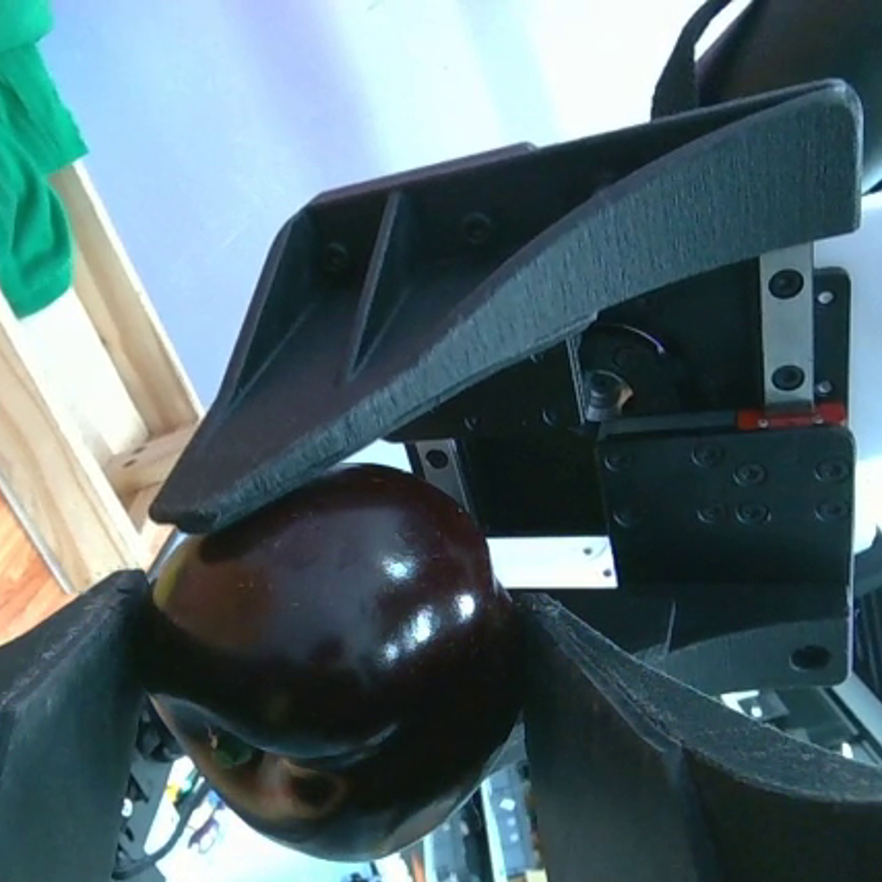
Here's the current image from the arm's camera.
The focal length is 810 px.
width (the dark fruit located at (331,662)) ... 0.05 m
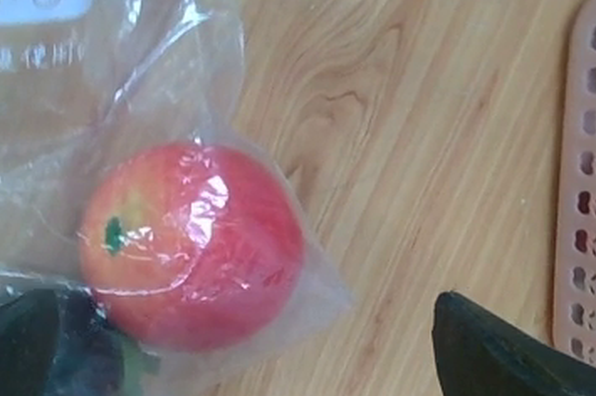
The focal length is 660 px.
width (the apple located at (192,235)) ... 0.08 m
